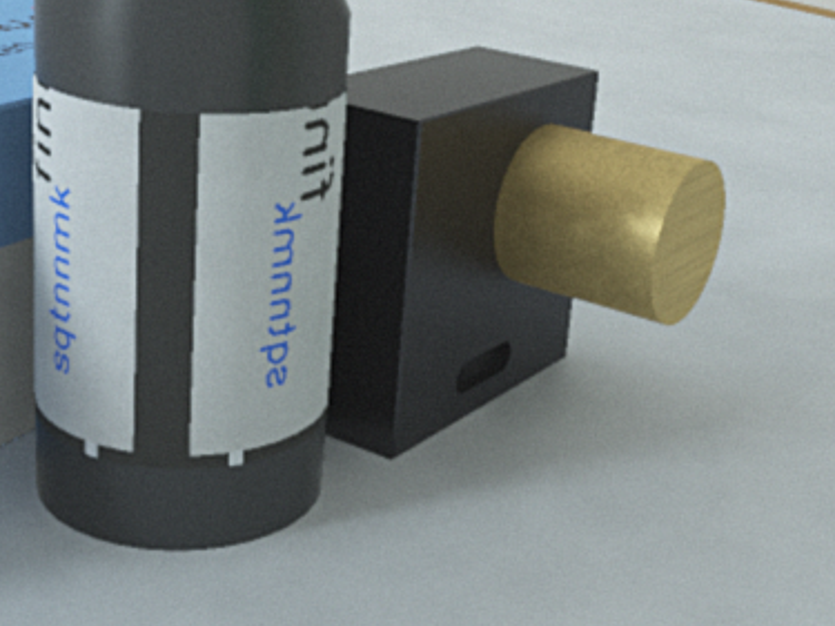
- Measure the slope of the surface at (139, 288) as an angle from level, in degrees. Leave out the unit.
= 90
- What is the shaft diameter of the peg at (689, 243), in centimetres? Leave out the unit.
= 3.3
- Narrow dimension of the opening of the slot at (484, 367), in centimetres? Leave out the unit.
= 0.7
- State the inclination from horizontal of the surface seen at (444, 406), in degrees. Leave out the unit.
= 90
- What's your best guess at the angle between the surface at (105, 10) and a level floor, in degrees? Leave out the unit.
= 64
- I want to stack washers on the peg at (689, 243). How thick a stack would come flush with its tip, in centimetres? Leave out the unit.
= 3.4
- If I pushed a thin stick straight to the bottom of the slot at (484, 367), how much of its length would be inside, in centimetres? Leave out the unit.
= 0.3
